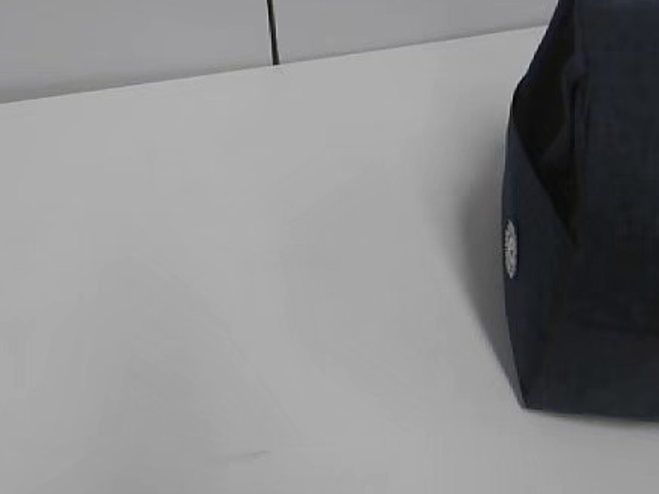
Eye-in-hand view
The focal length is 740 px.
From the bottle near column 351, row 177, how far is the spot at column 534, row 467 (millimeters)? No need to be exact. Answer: Bottle not found
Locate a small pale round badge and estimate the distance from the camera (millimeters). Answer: column 510, row 247, 437 mm
